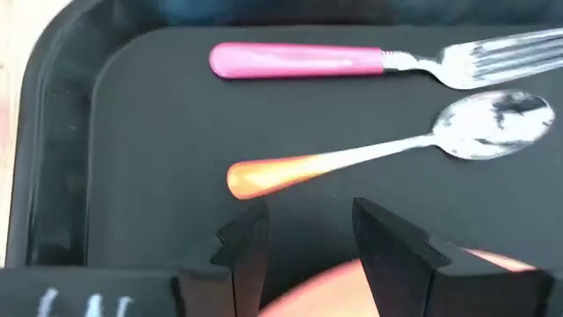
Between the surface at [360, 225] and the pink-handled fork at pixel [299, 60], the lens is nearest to the surface at [360, 225].
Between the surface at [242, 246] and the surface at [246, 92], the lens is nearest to the surface at [242, 246].
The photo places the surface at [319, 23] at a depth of 171 mm.
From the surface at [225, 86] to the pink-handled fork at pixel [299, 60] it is 44 mm.
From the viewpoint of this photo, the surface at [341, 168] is 157 mm away.
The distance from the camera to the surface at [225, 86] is 160 mm.
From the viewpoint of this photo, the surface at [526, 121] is 164 mm away.
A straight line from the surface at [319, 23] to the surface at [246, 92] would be 63 mm long.
